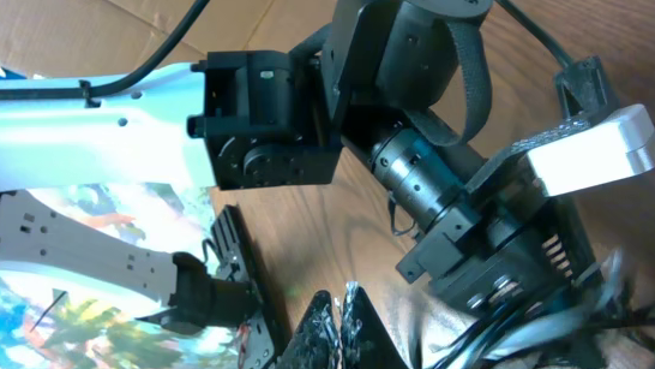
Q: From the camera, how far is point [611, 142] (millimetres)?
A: Roughly 154 millimetres from the viewpoint.
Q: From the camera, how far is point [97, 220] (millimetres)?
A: Roughly 1038 millimetres from the viewpoint.
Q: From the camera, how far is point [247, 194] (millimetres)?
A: Roughly 693 millimetres from the viewpoint.
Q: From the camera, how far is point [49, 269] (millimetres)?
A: Roughly 325 millimetres from the viewpoint.
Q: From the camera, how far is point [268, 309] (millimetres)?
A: Roughly 532 millimetres from the viewpoint.
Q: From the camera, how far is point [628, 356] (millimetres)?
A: Roughly 258 millimetres from the viewpoint.
